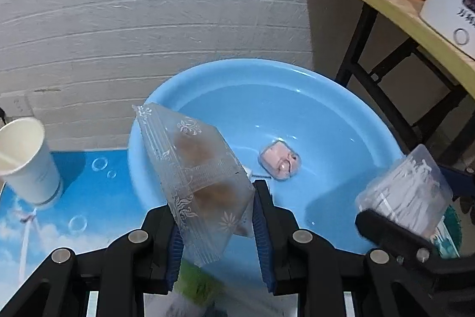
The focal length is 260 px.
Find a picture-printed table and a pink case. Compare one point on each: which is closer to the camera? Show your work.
Picture-printed table: pixel (23, 240), depth ≈ 19.8 cm
Pink case: pixel (278, 162), depth ≈ 28.6 cm
Comparison: 19.8 < 28.6
Closer: picture-printed table
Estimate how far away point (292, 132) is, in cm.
32.2
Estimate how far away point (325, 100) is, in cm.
29.6
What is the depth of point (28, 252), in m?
0.19
